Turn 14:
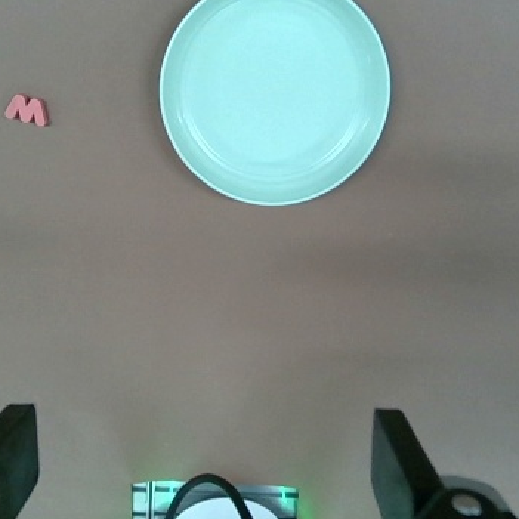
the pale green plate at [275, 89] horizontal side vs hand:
right
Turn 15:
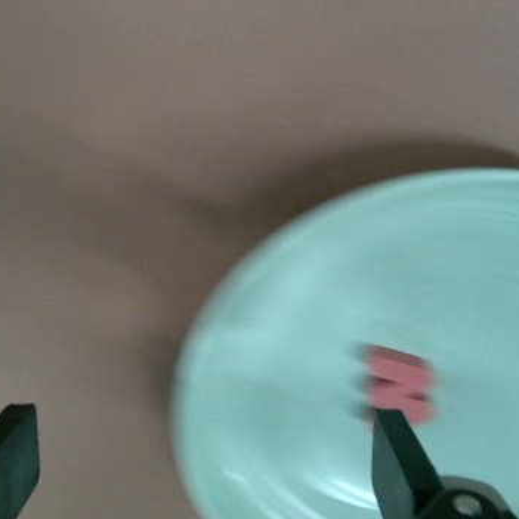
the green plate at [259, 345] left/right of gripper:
right
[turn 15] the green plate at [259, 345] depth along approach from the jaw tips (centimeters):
4.8
